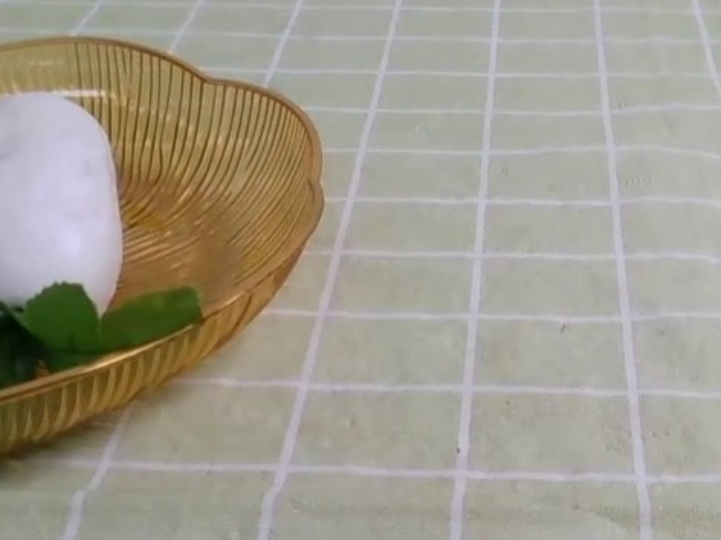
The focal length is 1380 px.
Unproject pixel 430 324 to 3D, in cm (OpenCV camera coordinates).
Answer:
(2.2, 1.7, 43.3)

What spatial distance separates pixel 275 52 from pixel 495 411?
0.950 feet

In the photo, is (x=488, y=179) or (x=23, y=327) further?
(x=488, y=179)

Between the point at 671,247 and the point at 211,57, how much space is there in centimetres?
25.1

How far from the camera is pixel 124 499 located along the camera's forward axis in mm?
363

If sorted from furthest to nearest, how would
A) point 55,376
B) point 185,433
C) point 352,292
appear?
point 352,292 → point 185,433 → point 55,376

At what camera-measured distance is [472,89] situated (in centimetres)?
59.0

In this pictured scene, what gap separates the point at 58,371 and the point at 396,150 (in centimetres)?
20.5

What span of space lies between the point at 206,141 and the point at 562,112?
15.1 cm

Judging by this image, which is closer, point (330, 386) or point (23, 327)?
point (23, 327)

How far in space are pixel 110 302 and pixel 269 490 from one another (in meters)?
0.11

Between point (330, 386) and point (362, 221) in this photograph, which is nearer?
point (330, 386)

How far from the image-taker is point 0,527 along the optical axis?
35.6cm

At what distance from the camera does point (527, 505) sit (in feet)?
1.16

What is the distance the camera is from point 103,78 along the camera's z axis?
20.43 inches

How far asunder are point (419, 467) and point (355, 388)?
0.141 feet

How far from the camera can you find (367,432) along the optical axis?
0.39m

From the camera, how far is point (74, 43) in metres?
0.53

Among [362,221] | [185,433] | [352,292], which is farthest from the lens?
[362,221]

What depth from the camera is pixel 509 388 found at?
0.40 meters

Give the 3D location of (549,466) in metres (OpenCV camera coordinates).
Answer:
(0.051, 0.053, 0.366)

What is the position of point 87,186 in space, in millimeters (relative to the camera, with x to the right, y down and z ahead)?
(-80, -24, 421)

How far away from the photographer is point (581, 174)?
0.52 meters
